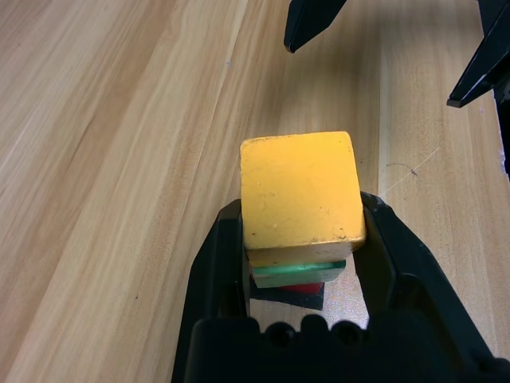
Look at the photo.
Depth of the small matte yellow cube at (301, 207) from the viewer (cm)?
roughly 10.6 cm
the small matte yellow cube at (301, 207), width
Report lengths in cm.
roughly 4.1 cm
